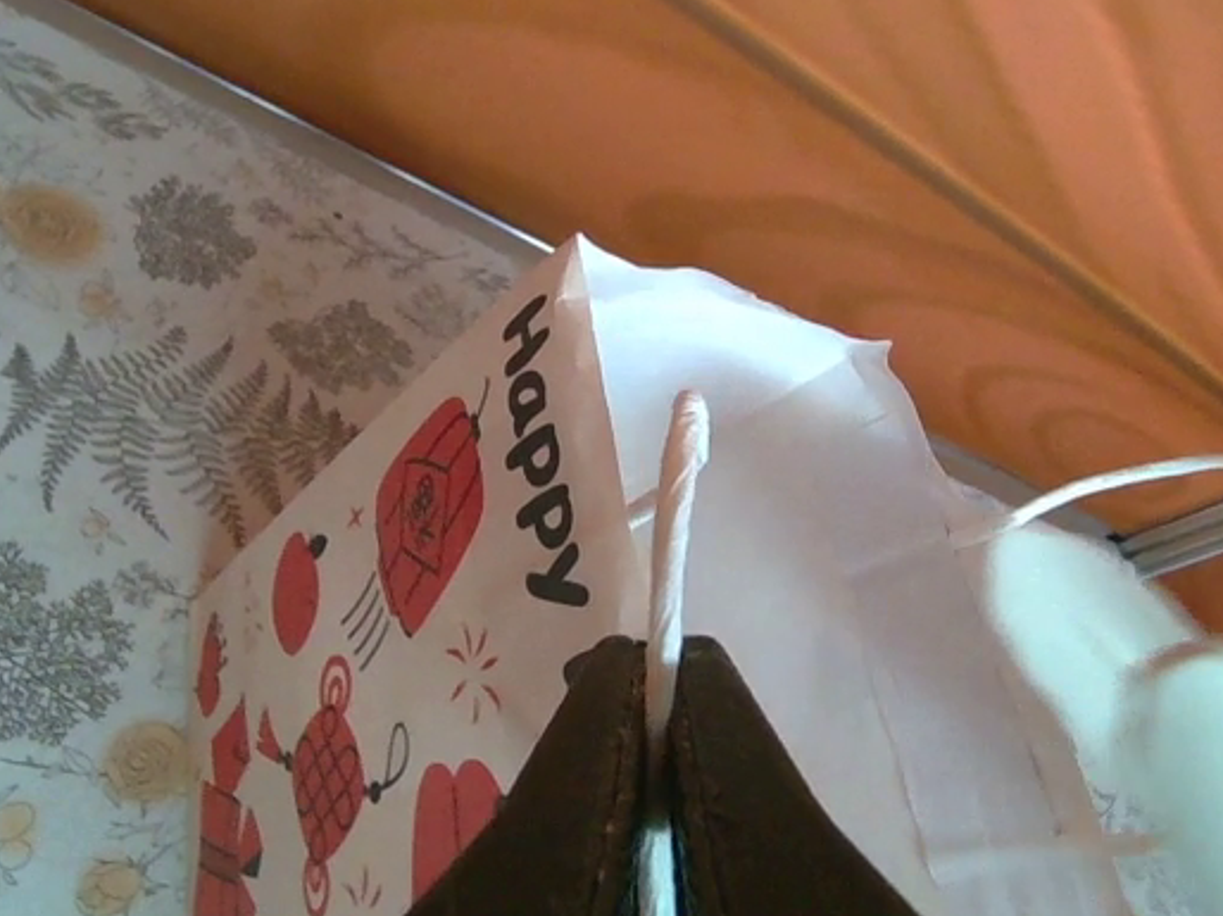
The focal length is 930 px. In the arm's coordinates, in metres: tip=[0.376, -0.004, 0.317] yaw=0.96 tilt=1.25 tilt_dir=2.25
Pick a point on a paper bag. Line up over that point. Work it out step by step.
Paper bag: at (403, 576)
Going straight down, the gripper lands: below the image
Offset right in the image ≈ 0.018 m
Offset up in the image ≈ 0.061 m
Image right, in the arm's axes = (cos(yaw), sin(yaw)) = (cos(0.96), sin(0.96)) = (0.574, 0.819)
Image up, in the arm's axes = (-sin(yaw), cos(yaw)) = (-0.819, 0.574)
Move = offset right × image right + offset up × image up = 0.018 × (0.574, 0.819) + 0.061 × (-0.819, 0.574) = (-0.040, 0.050) m
Target = tip + move = (0.376, -0.004) + (-0.040, 0.050) = (0.336, 0.046) m
Distance to move = √((-0.040)² + 0.050²) = 0.064 m
Already lined up (within 0.02 m)? 0.064 ≥ 0.02, so no
